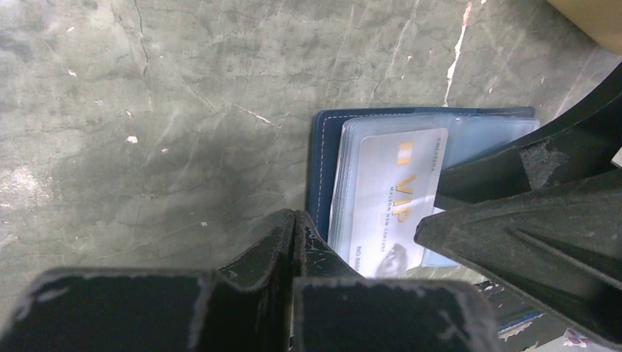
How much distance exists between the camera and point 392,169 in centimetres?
15.7

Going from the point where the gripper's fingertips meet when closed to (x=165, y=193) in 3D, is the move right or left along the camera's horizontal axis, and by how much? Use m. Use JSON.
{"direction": "left", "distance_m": 0.051}

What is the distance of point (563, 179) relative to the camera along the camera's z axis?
155 mm

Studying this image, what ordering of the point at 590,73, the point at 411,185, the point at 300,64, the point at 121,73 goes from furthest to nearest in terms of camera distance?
the point at 590,73 > the point at 411,185 > the point at 300,64 > the point at 121,73

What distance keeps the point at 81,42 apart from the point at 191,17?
0.034 metres

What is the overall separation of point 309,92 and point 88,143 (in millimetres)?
84

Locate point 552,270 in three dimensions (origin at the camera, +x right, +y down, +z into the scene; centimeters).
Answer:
(9.5, 3.6, 12.2)

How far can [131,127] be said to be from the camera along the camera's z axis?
0.362ft

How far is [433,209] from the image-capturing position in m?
0.183

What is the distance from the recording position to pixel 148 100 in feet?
0.360

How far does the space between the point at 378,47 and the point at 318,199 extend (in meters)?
0.075

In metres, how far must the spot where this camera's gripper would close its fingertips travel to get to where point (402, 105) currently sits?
0.076

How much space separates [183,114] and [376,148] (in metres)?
0.084

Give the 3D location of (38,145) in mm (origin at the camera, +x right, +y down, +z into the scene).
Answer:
(-87, -10, 100)

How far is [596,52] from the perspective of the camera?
0.718ft

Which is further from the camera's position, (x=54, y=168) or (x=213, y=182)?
(x=213, y=182)

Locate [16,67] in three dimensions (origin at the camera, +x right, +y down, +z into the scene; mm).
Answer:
(-86, -32, 92)

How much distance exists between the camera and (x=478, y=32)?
0.165 m

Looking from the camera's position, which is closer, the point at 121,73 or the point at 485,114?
the point at 121,73

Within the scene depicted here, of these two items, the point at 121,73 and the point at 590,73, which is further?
the point at 590,73

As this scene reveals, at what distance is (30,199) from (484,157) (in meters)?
0.213

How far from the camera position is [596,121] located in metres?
0.142

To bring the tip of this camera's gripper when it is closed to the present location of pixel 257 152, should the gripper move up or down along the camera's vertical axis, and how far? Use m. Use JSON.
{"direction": "up", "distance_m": 0.028}

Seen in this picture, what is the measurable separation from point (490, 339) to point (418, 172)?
14.3cm

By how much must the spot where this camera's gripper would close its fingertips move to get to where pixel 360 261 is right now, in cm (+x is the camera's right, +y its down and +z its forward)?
(3.3, 2.7, 2.0)

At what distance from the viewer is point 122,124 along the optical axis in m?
0.109

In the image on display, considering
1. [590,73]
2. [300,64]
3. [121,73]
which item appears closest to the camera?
[121,73]
